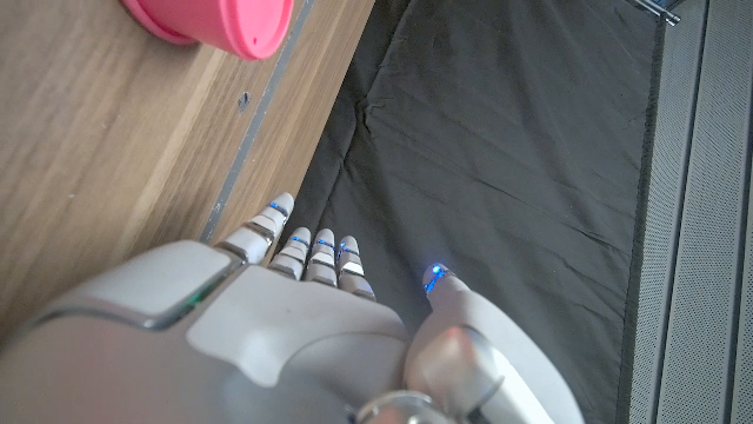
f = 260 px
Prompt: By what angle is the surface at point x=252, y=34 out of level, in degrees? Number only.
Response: 4

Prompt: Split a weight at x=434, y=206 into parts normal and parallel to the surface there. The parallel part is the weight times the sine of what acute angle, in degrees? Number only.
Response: 88

